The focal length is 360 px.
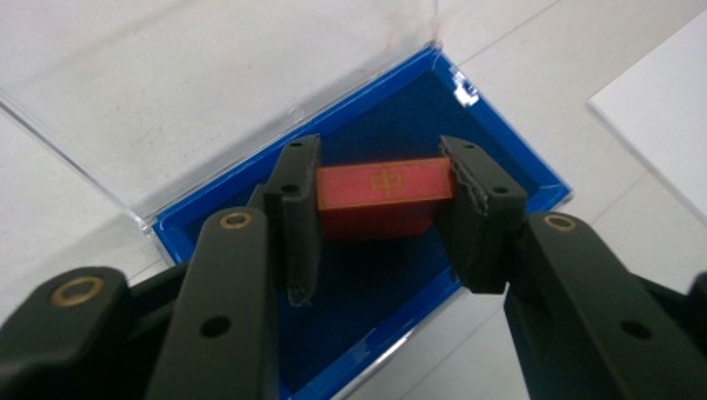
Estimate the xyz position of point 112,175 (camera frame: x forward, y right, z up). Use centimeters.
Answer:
(14.3, -9.6, 1.0)

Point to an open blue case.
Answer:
[501, 157]

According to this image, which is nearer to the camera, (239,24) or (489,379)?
(489,379)

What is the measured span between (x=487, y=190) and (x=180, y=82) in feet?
0.469

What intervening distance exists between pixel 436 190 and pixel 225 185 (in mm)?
79

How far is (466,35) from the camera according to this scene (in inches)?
6.99

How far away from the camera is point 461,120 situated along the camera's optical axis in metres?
0.146

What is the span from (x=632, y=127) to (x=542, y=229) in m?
0.140

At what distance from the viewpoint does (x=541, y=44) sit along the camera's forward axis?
179mm

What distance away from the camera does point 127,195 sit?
14.1 centimetres

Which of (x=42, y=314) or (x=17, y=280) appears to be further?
(x=17, y=280)

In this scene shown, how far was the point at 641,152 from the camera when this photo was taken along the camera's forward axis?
0.164 metres

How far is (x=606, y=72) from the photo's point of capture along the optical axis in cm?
17.6

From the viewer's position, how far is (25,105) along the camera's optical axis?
0.149m

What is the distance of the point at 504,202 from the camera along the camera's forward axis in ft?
0.237

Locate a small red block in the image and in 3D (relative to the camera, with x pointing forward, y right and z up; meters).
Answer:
(379, 195), at (0.079, 0.006, 0.001)

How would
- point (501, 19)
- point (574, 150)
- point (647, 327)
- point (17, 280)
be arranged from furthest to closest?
point (501, 19)
point (574, 150)
point (17, 280)
point (647, 327)

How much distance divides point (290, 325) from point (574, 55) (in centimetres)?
18.2

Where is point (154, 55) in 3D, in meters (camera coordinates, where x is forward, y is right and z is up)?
(0.161, -0.089, 0.065)
